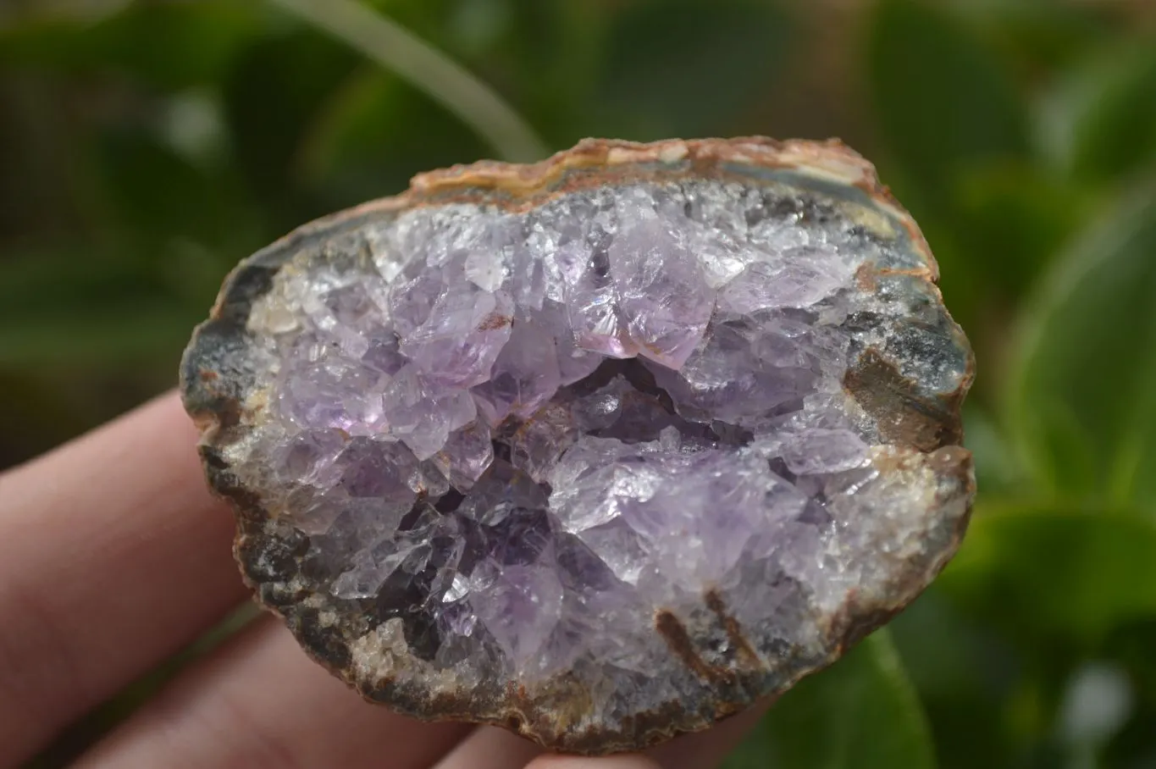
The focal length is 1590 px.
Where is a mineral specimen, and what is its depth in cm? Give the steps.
Location: (593, 434)
Opposite edges: (212, 474), (963, 393)
Size in pixels = √((963 - 212)² + (474 - 393)²) = 755 px
True size ≈ 5.4 cm
Depth = focal length · true size / size in pixels = 1590 · 5.4 / 755 = 11.4 cm
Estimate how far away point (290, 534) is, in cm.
11.5
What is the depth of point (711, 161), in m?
0.119
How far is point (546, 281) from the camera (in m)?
0.115
